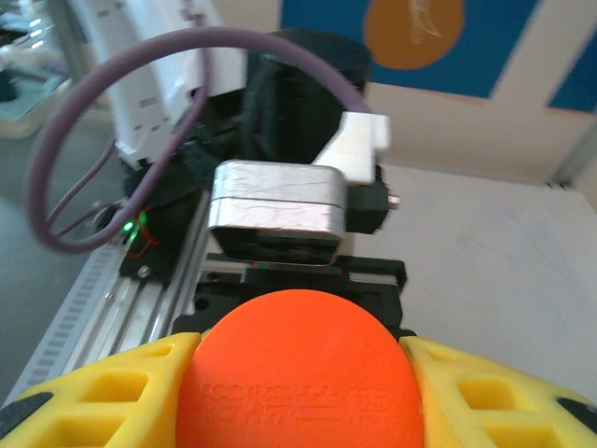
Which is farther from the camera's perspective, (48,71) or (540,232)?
(48,71)

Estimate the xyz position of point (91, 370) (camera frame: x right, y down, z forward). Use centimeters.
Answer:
(-3.9, 2.8, 6.9)

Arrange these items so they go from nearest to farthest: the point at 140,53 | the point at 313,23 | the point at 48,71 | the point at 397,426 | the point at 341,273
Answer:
the point at 397,426 < the point at 140,53 < the point at 341,273 < the point at 313,23 < the point at 48,71

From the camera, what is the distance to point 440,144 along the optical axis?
0.775 metres

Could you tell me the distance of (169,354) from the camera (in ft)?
0.250

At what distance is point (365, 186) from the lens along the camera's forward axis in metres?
0.125

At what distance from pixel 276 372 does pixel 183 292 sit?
0.442 metres

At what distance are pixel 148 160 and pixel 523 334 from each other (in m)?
0.535

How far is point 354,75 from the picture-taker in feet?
0.578

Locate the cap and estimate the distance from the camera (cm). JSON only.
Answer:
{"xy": [298, 372], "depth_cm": 7.0}

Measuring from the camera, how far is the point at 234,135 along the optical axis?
255 mm

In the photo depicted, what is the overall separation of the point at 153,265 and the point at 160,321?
0.265 ft

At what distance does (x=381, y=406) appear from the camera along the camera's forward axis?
0.199ft

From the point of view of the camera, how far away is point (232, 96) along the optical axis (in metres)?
0.264

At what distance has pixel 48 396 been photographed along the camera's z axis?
61 mm

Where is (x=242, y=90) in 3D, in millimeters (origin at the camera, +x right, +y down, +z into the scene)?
(-39, -98, 267)

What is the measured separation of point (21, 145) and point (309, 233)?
73.6 centimetres

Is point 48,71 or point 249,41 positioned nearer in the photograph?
point 249,41
